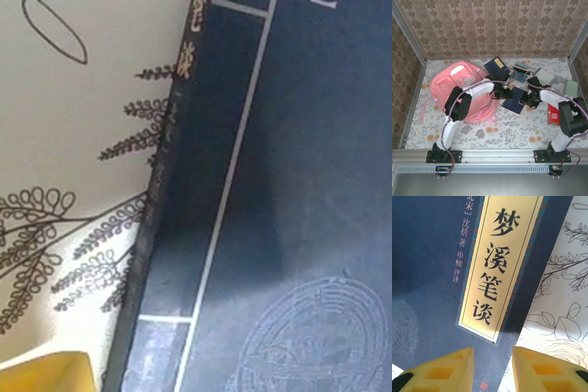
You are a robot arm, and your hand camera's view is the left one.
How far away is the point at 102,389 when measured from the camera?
11.1 centimetres

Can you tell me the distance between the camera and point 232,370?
112 mm

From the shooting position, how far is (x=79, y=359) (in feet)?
0.298

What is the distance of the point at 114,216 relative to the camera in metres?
0.104

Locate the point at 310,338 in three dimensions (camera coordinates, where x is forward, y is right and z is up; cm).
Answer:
(11.5, 2.0, -2.5)

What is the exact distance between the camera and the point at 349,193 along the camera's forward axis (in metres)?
0.107

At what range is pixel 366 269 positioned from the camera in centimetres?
11.4

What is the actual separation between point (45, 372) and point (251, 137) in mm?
44

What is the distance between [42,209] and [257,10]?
4.4cm

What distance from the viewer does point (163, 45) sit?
3.83 inches

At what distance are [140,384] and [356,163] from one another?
51 mm

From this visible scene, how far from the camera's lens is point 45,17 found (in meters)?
0.090

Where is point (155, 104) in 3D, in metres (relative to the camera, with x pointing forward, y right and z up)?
(0.100, -0.006, 0.014)

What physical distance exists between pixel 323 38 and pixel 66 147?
0.042 m

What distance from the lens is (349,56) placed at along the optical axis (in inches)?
3.90

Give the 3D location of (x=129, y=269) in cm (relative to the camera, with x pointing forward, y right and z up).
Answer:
(10.7, -1.1, -1.2)

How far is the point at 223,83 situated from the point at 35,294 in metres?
0.044

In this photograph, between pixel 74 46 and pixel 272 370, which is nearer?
pixel 74 46
